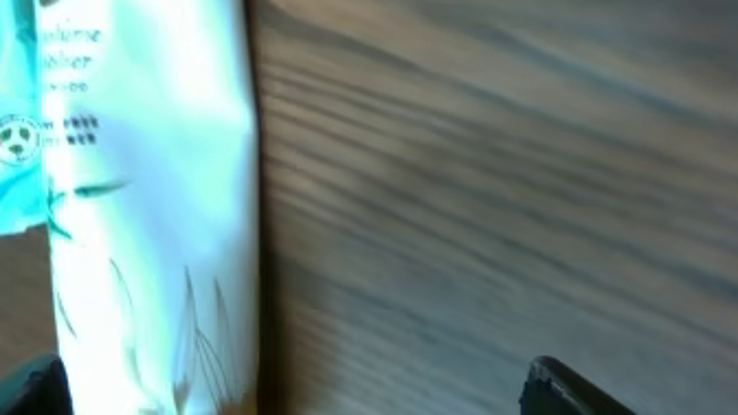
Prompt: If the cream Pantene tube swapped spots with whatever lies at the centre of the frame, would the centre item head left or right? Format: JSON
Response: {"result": "left"}

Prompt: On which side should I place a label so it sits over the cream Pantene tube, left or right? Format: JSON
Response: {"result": "left"}

